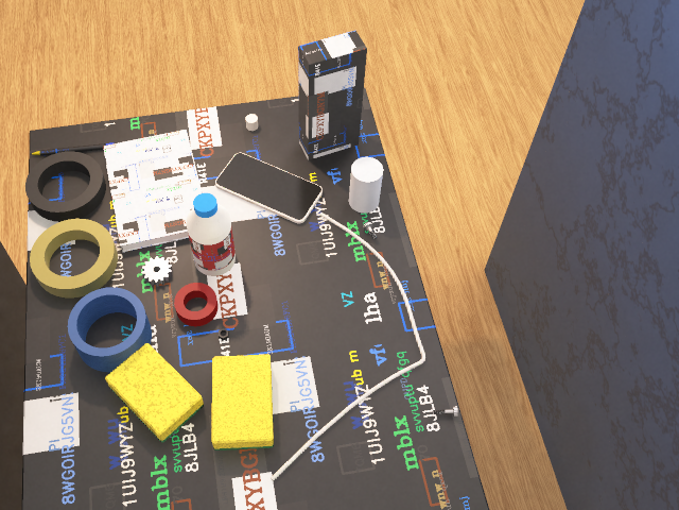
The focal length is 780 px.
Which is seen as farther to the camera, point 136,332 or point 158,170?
point 158,170

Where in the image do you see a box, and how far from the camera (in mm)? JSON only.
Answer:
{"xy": [331, 94], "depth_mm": 1091}

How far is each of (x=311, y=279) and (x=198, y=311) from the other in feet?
0.530

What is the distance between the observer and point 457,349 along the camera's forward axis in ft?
5.883

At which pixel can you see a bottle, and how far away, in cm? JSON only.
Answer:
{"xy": [210, 236], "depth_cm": 99.8}

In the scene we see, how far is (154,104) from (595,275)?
1332mm

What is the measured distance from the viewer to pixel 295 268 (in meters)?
1.089

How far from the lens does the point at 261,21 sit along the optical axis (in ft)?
7.716

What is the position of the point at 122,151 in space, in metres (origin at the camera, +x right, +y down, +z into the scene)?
(-0.327, -0.156, 1.167)

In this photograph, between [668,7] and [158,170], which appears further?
[158,170]

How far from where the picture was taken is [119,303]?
3.341 ft

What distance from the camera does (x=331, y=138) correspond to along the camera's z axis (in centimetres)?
117.2

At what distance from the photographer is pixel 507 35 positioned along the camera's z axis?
7.716 feet

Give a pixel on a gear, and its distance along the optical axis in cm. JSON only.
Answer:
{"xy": [159, 267], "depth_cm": 106.7}

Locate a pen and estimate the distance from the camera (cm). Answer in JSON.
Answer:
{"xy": [71, 149], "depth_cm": 117.7}

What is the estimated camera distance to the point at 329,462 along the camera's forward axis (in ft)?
3.097

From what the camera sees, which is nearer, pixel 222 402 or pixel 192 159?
pixel 222 402

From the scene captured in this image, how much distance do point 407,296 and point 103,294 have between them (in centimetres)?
40.5

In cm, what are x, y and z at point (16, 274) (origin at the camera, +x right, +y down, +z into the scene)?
(-63.8, 3.9, 151.7)

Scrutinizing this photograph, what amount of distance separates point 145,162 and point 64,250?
0.588 ft

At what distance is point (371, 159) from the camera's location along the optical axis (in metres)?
1.103
